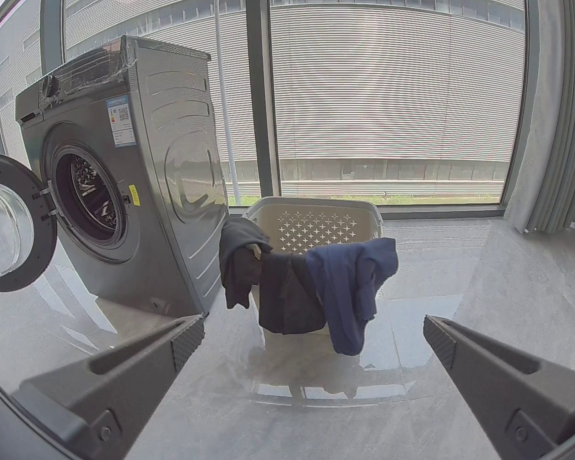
The spot at pixel (416, 273) has a depth from the camera of 87.6 cm.
The spot at pixel (425, 386) appears at a camera distance of 51.0 cm.
Relative to the camera, the spot at pixel (460, 296) sits at a depth of 73.5 cm.
The vector from the spot at pixel (109, 117) to the spot at pixel (425, 386) has a length of 100.9 cm.
The depth offset of the spot at pixel (234, 319) relative to the spot at pixel (168, 190) is 22.1 cm.
Out of the spot at pixel (265, 358) and the spot at pixel (109, 117), closest to the camera is the spot at pixel (109, 117).
The Euclidean distance from the spot at pixel (234, 319) to the spot at pixel (460, 296) measures 81.6 cm.
The spot at pixel (168, 190) and the spot at pixel (265, 358) are 53.5 cm apart.
